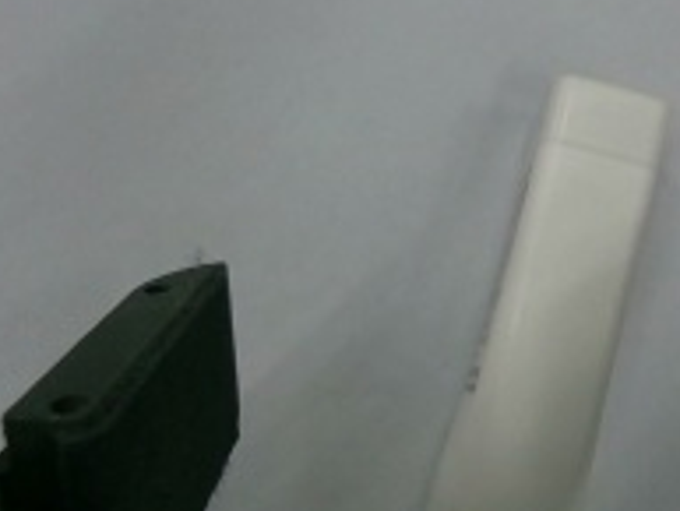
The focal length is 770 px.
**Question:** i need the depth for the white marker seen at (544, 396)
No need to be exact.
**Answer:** Roughly 4 inches

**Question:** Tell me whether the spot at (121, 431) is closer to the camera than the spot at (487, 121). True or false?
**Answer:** True

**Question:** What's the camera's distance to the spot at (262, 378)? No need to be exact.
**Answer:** Roughly 5 inches

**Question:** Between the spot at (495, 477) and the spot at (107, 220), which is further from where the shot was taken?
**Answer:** The spot at (107, 220)

